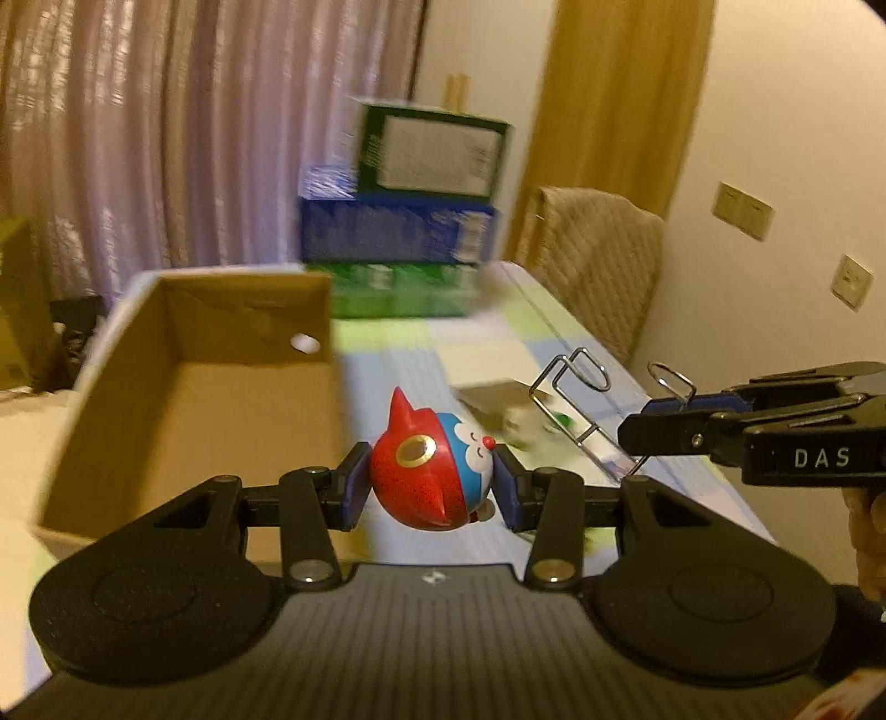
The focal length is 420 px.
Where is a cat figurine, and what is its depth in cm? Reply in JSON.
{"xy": [432, 471], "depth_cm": 12.3}
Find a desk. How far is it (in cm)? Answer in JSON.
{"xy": [399, 366], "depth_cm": 54.1}
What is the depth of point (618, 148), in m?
0.80
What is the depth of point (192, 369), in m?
0.46
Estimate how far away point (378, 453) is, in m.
0.13
